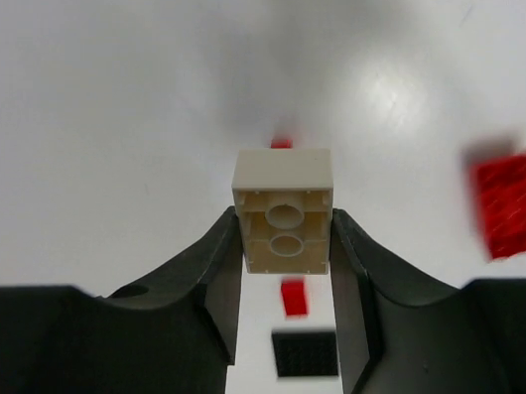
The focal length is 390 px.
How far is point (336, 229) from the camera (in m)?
0.12
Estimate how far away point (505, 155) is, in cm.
21.3
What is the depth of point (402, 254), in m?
0.24
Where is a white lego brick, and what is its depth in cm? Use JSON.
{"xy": [284, 178], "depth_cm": 12.4}
